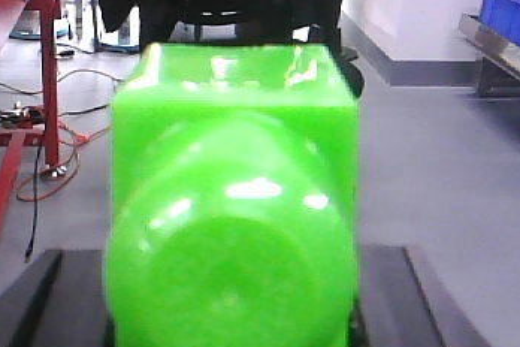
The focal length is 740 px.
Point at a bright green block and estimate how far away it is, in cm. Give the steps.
Position in the image: (232, 252)
Edges: (105, 260), (357, 260)
Apparent span = 357 - 105 = 252 px
Actual span ≈ 3.0 cm
Depth = focal length · actual span / apparent span = 740 · 3.0 / 252 = 8.8 cm
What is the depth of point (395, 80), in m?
2.990
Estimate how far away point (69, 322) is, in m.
0.096
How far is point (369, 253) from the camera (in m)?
0.106
